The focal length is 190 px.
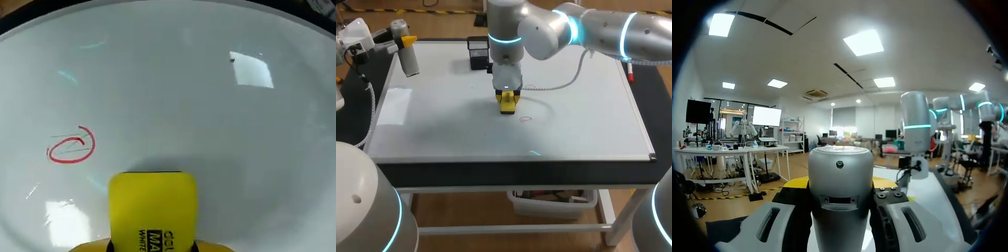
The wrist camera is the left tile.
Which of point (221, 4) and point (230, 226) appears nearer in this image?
point (230, 226)

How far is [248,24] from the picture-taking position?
16.5 centimetres

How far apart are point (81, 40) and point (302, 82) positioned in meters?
0.214

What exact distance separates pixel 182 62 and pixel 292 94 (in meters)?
0.105

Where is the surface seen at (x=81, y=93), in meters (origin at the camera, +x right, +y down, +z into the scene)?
(-0.066, -0.027, 0.134)

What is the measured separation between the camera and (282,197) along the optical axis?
0.124 m

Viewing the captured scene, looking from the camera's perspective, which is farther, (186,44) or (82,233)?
(186,44)

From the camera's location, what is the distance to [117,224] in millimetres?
80

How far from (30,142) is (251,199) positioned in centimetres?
17.8

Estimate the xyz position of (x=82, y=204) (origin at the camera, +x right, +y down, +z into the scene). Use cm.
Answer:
(-6.0, 5.3, 11.4)

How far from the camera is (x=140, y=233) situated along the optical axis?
8.0 cm

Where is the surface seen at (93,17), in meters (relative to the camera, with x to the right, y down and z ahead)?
(-0.069, -0.112, 0.156)

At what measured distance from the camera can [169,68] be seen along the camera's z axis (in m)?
0.143

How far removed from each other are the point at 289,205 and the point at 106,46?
203 mm

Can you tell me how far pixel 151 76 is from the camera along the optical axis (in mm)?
141

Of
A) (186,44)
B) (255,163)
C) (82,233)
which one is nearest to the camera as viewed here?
(82,233)

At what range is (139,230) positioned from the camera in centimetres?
8.1

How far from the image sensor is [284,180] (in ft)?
0.419

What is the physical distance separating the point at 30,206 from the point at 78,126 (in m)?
0.076

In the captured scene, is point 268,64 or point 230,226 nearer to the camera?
point 230,226

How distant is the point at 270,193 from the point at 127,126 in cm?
11.9

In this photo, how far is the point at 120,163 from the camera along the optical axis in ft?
0.404

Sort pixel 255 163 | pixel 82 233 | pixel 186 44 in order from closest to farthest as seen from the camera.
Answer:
pixel 82 233, pixel 255 163, pixel 186 44
